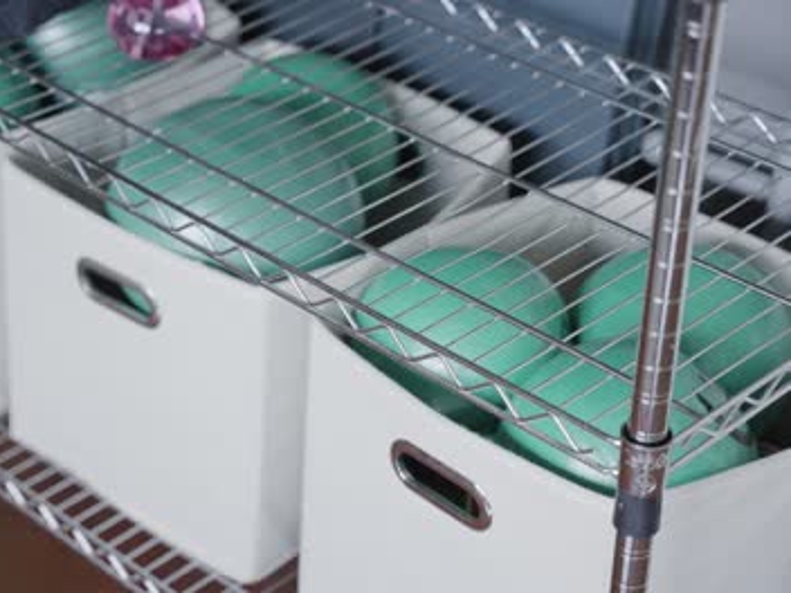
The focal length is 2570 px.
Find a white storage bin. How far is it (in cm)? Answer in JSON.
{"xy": [180, 369], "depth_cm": 197.2}
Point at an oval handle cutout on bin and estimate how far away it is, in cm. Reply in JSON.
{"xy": [441, 486], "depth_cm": 193.6}
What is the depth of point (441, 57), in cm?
215.9
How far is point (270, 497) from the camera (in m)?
1.98
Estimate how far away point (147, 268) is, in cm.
193.9
